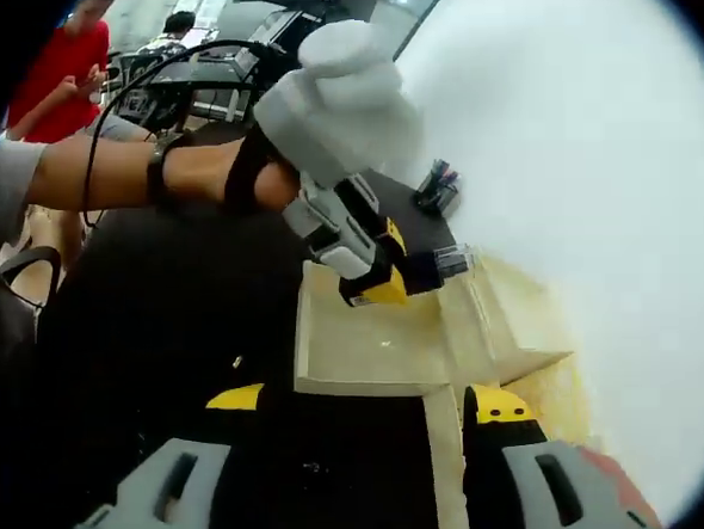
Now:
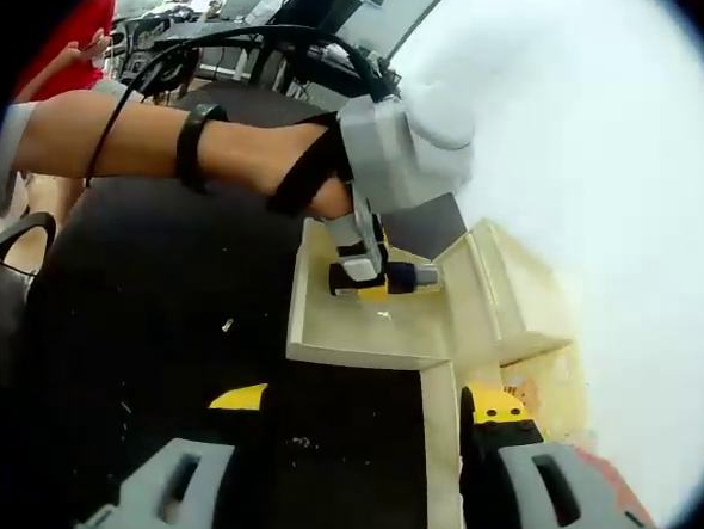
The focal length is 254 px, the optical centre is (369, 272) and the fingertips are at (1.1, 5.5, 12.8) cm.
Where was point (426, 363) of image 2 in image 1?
[427, 388]
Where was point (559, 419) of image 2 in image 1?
[561, 428]
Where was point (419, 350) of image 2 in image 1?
[420, 376]
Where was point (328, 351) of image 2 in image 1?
[334, 383]
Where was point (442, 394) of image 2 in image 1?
[444, 416]
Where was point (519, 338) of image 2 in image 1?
[516, 355]
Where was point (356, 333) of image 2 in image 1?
[359, 364]
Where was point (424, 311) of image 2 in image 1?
[421, 338]
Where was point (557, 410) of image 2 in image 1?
[560, 420]
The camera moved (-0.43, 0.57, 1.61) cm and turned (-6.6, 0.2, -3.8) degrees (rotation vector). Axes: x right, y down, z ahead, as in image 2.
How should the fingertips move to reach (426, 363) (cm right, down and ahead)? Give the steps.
Same point in image 1: (427, 388)
Lens distortion: small
Corrected for the turn = (427, 388) rotated by (6.6, -0.2, 3.8) degrees = (417, 358)
Disparity in x = 417 - 426 = -9 px, too small to triangulate
Depth by eye ≈ 25.4 cm
Right of the camera ≈ 6.1 cm
Down from the camera ≈ 9.8 cm
Offset = (right, down, depth) - fingertips = (6.1, 9.8, 25.4) - (1.1, 5.5, 12.8) = (5.0, 4.3, 12.6) cm
Would the fingertips close on that exact spot? no
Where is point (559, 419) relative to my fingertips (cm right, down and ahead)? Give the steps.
Same point in image 1: (561, 428)
Lens distortion: noticeable, but triangulation still works here
Corrected for the turn = (561, 428) rotated by (6.6, -0.2, 3.8) degrees = (539, 401)
Disparity in x = 539 - 559 = -20 px
Pixels from centre = 539 - 369 = 170 px
Depth = (focal length × move right - pixels from centre × move ahead) / disparity = (254 × (-0.43) - 170 × 1.61) / (-20) = (-109.22 - 273.7) / (-20) = -382.92 / (-20) = 19.1 cm
Right of the camera ≈ 21.6 cm
Down from the camera ≈ 16.9 cm
Offset = (right, down, depth) - fingertips = (21.6, 16.9, 19.1) - (1.1, 5.5, 12.8) = (20.5, 11.4, 6.3) cm
Would the fingertips close on that exact spot? no
